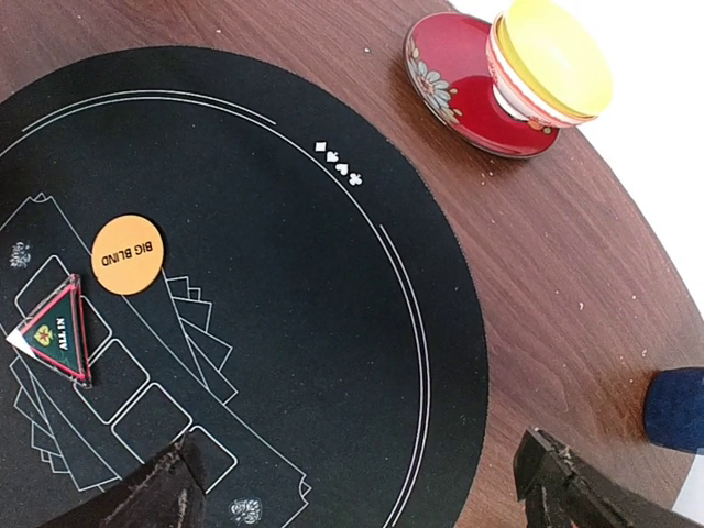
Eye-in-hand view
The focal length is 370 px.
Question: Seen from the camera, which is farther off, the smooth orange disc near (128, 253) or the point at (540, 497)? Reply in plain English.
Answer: Comparing the smooth orange disc near (128, 253) with the point at (540, 497), the object at greater depth is the smooth orange disc near (128, 253).

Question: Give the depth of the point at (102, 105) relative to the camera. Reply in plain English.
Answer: Measured from the camera, the point at (102, 105) is 8.3 inches away.

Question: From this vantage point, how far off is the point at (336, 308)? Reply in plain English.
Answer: The point at (336, 308) sits 8.8 inches from the camera.

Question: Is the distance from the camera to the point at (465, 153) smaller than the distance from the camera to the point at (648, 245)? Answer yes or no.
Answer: yes

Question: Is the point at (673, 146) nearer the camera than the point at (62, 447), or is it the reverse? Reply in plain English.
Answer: The point at (673, 146) and the point at (62, 447) differ in depth, and the closer of them is the point at (62, 447).

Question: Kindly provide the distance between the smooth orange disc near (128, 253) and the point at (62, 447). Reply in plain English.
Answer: The smooth orange disc near (128, 253) and the point at (62, 447) are 5.3 inches apart.

